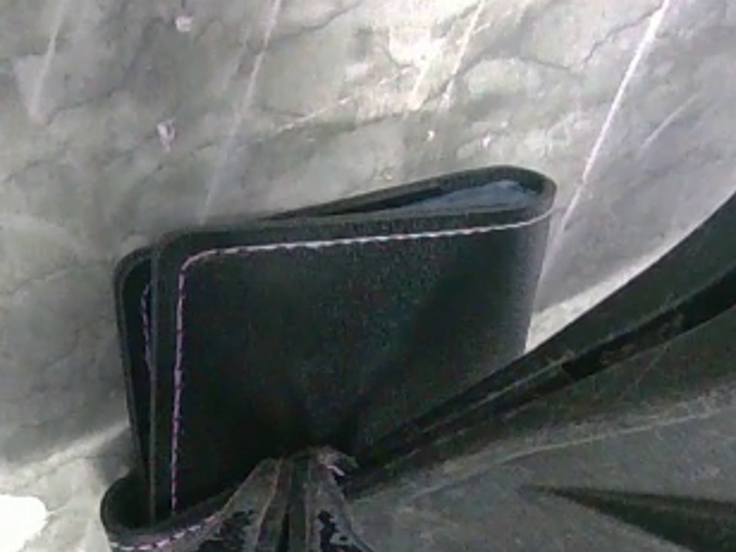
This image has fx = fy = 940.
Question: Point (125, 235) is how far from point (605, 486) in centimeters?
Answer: About 7.9 cm.

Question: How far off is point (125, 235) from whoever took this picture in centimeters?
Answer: About 13.6 cm.

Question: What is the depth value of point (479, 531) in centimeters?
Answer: About 14.6 cm.

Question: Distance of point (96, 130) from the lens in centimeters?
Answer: About 12.6 cm.

